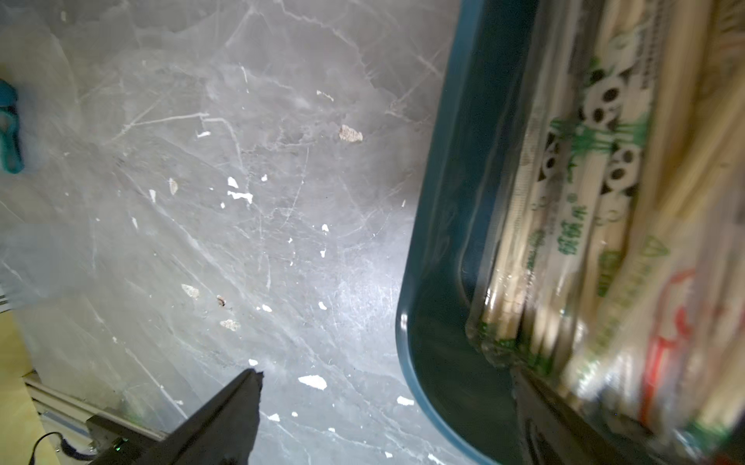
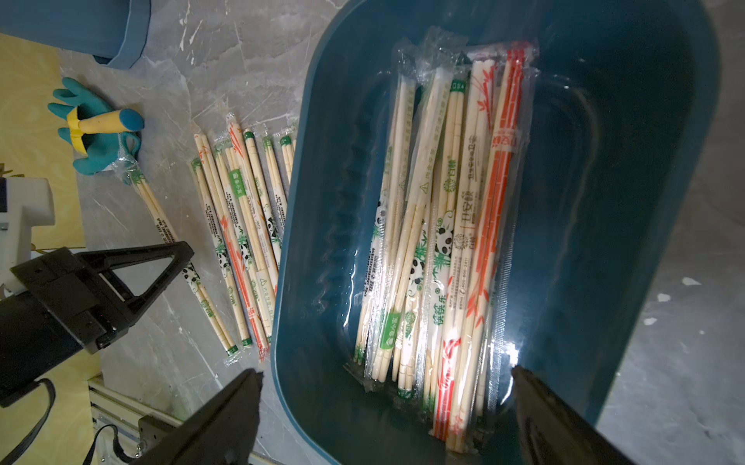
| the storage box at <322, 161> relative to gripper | left 3 cm, up 5 cm, forward 10 cm |
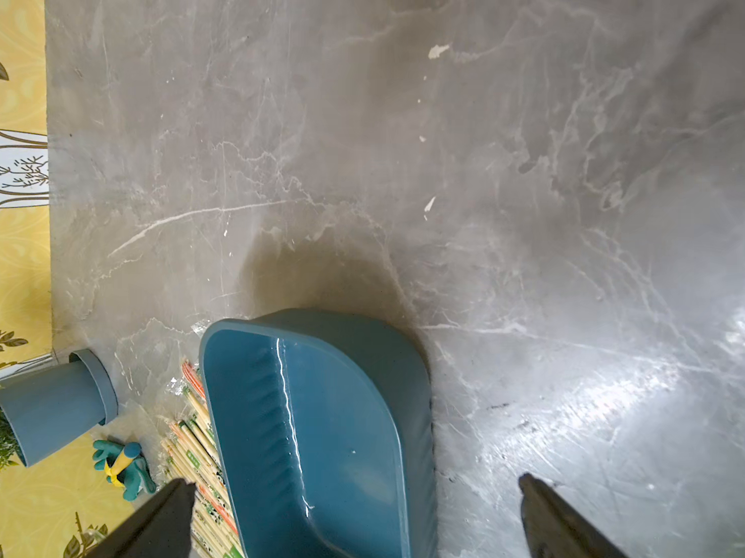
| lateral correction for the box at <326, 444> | left |
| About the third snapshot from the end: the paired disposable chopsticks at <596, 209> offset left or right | right 8 cm |
